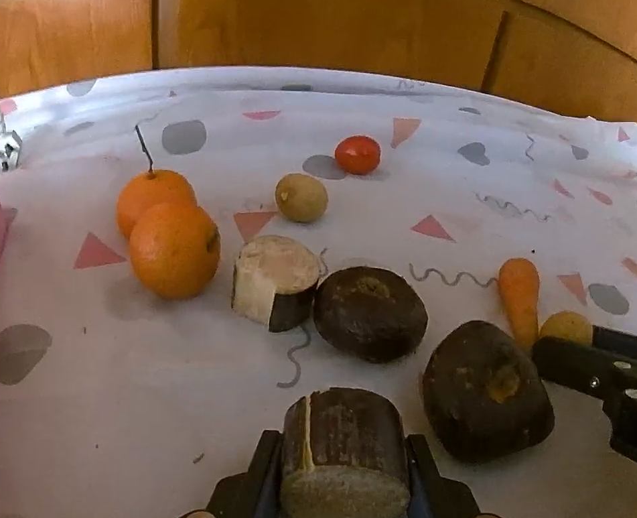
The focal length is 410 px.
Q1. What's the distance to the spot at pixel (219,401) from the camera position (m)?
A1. approximately 0.128m

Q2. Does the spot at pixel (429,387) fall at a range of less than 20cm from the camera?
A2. yes

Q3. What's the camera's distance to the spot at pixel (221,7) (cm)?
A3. approximately 35.5cm

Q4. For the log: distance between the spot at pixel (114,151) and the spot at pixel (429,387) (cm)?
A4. approximately 24.6cm

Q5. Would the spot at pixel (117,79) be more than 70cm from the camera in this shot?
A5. no

